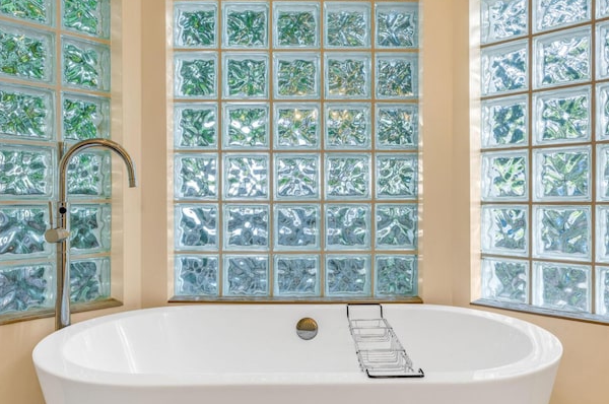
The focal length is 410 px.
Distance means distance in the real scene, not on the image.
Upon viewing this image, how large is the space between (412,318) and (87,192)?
1324mm

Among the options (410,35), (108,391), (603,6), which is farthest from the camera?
(410,35)

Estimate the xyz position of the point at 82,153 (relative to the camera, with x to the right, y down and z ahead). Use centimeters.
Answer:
(-85, -19, 159)

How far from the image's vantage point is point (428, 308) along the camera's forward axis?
4.96ft

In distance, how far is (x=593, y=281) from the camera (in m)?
1.42

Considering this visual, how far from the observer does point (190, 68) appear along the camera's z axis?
1742mm

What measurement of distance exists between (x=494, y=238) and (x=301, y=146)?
865 millimetres

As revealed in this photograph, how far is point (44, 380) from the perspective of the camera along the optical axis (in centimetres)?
94

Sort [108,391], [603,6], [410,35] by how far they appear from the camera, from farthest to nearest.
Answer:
[410,35]
[603,6]
[108,391]

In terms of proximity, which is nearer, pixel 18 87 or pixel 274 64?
pixel 18 87

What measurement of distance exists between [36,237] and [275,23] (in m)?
1.24

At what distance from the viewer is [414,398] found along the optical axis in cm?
85

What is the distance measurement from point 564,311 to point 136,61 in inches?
73.0

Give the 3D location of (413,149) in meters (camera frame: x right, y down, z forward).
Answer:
(0.46, -0.22, 1.73)

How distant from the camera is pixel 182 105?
5.71 ft

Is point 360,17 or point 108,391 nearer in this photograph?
point 108,391

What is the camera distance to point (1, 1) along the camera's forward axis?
138 cm

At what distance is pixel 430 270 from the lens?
1.66m

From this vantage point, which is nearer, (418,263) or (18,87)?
(18,87)

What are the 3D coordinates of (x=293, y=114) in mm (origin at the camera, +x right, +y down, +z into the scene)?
(-45, -372, 1745)

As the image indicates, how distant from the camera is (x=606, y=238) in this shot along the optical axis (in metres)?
1.41

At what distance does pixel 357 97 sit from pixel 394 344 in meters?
0.98

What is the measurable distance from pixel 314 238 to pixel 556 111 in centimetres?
104
